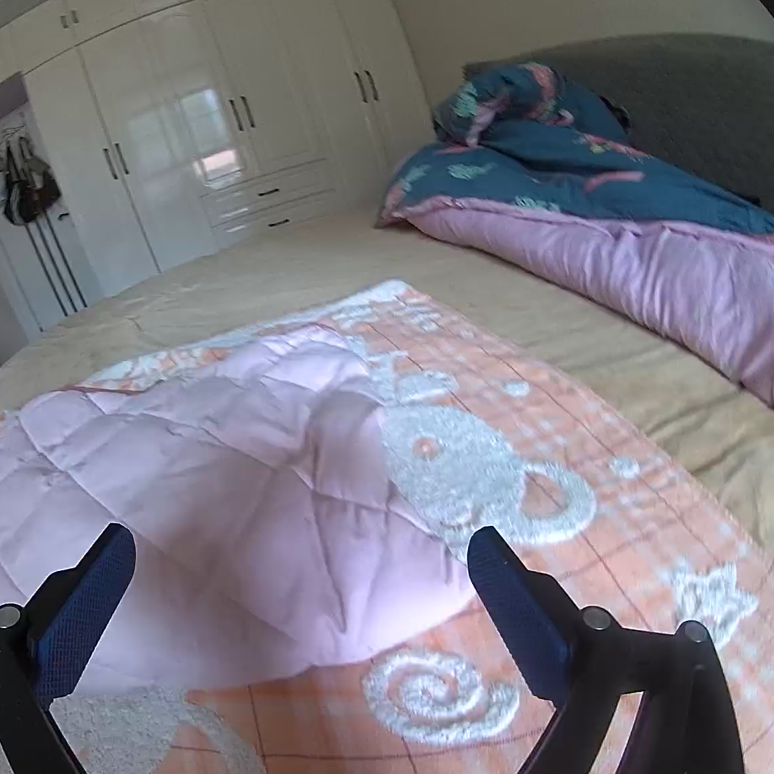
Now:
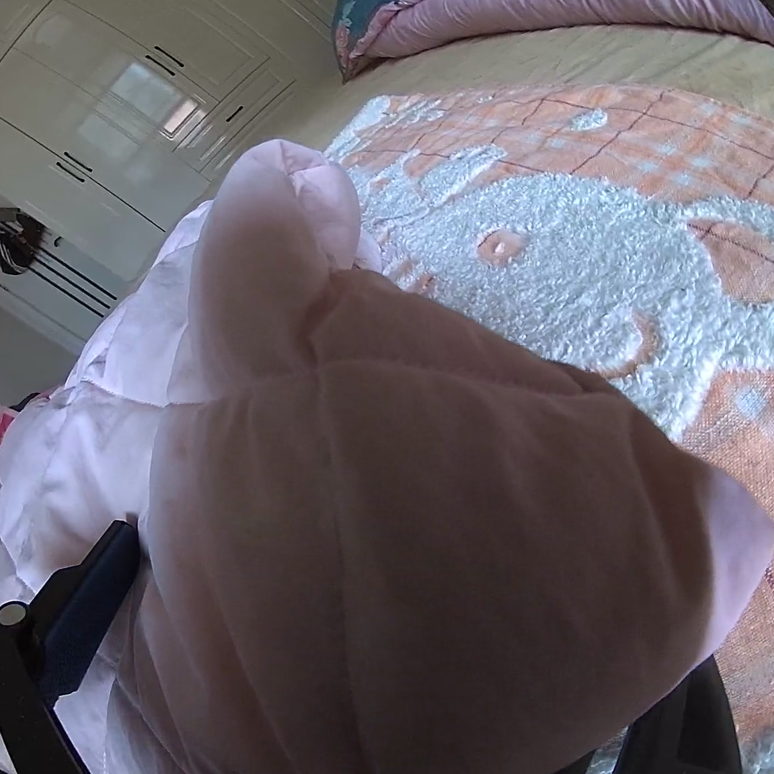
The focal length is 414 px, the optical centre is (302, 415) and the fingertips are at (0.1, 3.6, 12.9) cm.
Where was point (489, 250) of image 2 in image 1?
[419, 447]
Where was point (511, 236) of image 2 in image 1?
[434, 444]
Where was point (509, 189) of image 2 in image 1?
[446, 415]
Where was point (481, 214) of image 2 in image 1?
[424, 422]
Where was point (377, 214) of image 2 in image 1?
[364, 386]
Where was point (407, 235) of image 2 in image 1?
[377, 412]
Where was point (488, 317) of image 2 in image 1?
[404, 482]
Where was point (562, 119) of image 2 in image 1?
[502, 379]
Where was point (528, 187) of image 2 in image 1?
[457, 419]
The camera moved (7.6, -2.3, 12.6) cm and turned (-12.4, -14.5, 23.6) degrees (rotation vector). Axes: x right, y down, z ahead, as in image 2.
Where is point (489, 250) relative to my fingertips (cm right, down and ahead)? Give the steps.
Same point in image 1: (419, 447)
Lens distortion: too large to triangulate
Depth by eye ≈ 15.4 cm
Right of the camera ≈ 8.1 cm
Down from the camera ≈ -7.1 cm
From the fingertips = (right, down, depth) − fingertips = (8.1, -7.1, 15.4) − (0.1, 3.6, 12.9) = (8.0, -10.7, 2.5) cm
If I closed now, would that point be between the fingertips? no
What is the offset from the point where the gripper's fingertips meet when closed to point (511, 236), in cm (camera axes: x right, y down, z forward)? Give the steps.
Same point in image 1: (434, 444)
Lens distortion: too large to triangulate
Depth by eye ≈ 14.8 cm
Right of the camera ≈ 8.9 cm
Down from the camera ≈ -7.6 cm
From the fingertips = (right, down, depth) − fingertips = (8.9, -7.6, 14.8) − (0.1, 3.6, 12.9) = (8.8, -11.2, 1.9) cm
If I closed now, would that point be between the fingertips? no
